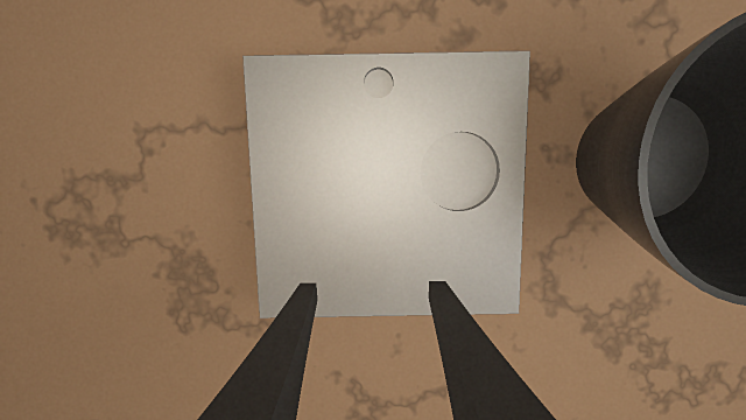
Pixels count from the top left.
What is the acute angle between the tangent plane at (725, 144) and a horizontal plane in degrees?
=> 73 deg
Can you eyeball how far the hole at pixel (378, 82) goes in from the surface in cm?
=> 0.4 cm
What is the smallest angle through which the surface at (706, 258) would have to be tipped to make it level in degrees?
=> 75 deg
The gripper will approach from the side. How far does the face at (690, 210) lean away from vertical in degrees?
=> 16 deg
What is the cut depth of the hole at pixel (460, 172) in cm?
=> 0.4 cm
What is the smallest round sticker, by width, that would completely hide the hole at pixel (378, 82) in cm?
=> 1.3 cm
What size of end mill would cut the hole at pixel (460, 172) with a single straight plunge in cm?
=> 3.6 cm
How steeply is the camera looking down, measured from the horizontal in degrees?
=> 82 deg
